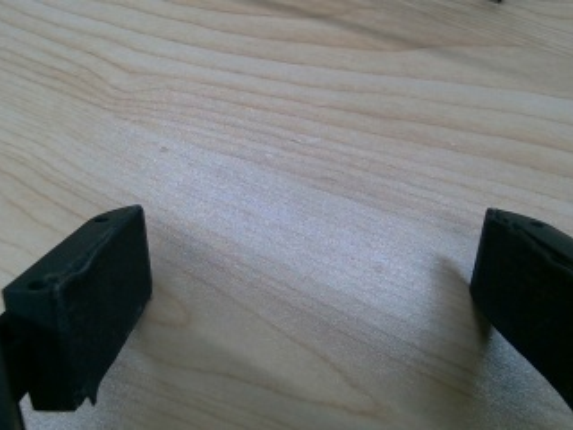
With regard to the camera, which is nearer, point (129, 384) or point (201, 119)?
point (129, 384)

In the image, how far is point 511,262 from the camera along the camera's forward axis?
0.258 ft

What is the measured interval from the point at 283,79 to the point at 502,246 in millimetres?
86

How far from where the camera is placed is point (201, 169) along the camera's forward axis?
115 mm

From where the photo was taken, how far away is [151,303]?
0.097 metres

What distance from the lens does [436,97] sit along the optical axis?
130 millimetres

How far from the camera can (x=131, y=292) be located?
3.15 inches

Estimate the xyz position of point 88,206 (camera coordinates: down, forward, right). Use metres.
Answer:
(-0.002, 0.108, -0.056)

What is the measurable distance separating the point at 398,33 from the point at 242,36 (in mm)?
57

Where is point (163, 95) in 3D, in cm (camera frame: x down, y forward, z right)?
(-3.9, 12.7, -4.1)

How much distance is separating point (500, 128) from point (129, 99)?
0.394 feet

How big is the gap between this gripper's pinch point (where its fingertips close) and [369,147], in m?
0.036

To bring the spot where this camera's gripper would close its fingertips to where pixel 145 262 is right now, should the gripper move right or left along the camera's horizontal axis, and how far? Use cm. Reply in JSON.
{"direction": "left", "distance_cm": 3.9}

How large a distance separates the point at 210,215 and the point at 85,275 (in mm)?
48

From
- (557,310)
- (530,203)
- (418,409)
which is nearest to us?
(557,310)

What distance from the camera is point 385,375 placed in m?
0.091

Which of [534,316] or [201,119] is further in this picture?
[201,119]

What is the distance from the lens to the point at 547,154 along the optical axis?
121 millimetres

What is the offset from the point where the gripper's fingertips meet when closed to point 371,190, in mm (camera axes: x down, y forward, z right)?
(-16, 1, 18)

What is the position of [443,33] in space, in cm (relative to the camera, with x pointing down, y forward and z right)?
(-6.7, 14.4, 5.8)

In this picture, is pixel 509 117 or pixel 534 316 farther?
pixel 509 117

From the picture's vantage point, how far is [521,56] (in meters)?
0.140

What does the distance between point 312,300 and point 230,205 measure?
0.035 meters

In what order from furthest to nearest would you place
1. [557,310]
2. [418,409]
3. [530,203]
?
[530,203], [418,409], [557,310]

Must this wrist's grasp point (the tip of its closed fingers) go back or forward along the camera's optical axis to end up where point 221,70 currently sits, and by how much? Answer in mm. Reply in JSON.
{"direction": "forward", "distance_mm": 21}

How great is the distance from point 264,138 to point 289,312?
0.054 metres

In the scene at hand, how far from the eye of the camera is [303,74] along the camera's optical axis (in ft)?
0.437
